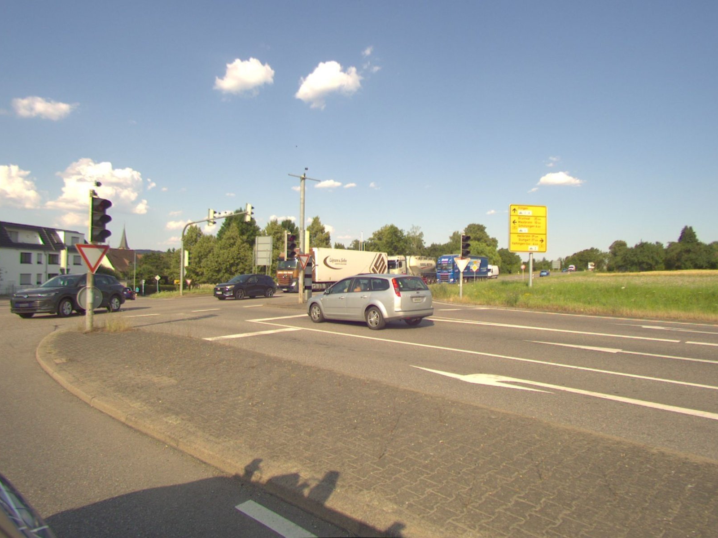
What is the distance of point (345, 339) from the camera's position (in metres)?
10.5

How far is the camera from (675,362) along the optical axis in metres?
7.41

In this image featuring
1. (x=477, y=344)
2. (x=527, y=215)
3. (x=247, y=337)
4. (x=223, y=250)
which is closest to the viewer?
(x=477, y=344)

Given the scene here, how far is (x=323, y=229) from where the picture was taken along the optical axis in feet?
201

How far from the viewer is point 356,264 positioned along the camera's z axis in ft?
153

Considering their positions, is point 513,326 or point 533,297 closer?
point 513,326

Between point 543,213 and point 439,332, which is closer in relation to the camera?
point 439,332

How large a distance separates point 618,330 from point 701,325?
2.81 meters

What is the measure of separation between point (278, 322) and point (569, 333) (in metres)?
8.69

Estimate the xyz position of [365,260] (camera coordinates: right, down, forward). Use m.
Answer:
(0.70, -0.91, 48.10)

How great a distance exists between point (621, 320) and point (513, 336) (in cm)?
553

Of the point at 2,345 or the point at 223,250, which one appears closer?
the point at 2,345

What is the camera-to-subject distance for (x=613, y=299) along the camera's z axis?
1737cm

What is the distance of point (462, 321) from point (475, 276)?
54987mm

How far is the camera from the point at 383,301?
1181 cm

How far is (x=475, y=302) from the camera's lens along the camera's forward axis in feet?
70.0

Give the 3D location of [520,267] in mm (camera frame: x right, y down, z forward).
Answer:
(24136, -189, 67015)

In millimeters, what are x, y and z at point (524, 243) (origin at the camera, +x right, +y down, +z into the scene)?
(8861, -1318, 24036)

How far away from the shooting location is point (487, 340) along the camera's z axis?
1001 centimetres

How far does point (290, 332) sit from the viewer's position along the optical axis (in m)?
12.0

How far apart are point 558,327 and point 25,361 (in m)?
12.1

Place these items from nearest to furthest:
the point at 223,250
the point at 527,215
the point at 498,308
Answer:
the point at 498,308 → the point at 527,215 → the point at 223,250

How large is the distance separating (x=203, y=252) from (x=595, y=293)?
5480 cm
